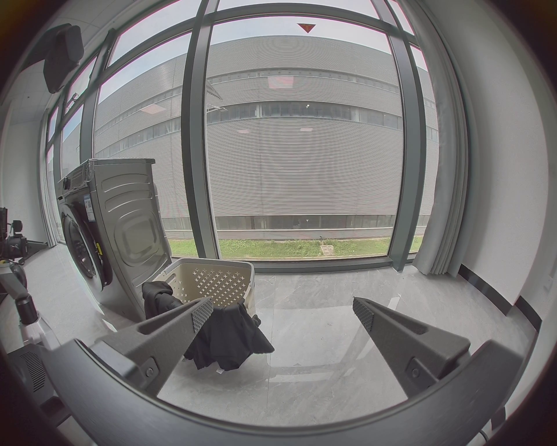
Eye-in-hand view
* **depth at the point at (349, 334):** 56.9 centimetres.
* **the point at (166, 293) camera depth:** 40.9 centimetres.
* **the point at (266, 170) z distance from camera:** 91.9 centimetres.
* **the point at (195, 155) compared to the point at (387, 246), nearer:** The point at (195, 155).
